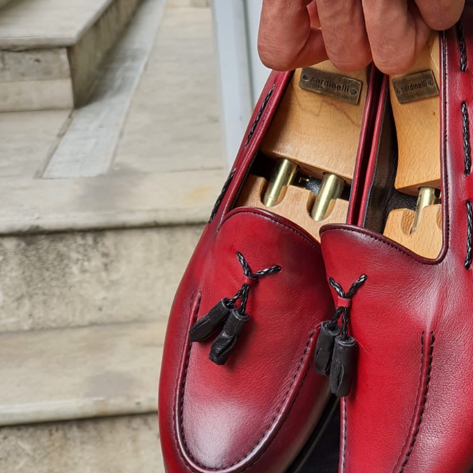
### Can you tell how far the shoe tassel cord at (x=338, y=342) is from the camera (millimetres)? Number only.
656

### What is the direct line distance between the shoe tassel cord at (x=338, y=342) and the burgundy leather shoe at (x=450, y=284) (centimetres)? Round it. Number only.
7

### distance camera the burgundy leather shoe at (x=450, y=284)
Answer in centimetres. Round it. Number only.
63

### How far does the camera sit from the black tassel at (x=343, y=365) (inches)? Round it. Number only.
26

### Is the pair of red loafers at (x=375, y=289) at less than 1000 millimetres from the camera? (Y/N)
Y.

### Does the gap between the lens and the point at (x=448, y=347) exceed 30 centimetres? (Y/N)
Y.

